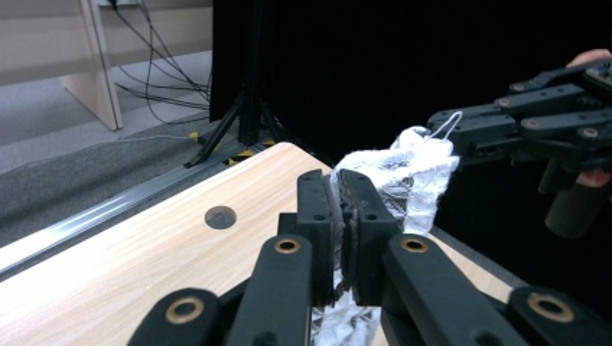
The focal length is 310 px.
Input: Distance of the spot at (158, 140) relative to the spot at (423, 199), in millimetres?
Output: 1643 mm
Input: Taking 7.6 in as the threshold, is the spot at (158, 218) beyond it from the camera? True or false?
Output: true
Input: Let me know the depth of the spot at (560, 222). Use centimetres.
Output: 21.6 cm
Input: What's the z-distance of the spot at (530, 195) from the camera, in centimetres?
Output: 97.8 cm
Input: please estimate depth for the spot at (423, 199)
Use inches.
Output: 5.3 in
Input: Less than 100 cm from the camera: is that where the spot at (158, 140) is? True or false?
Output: false
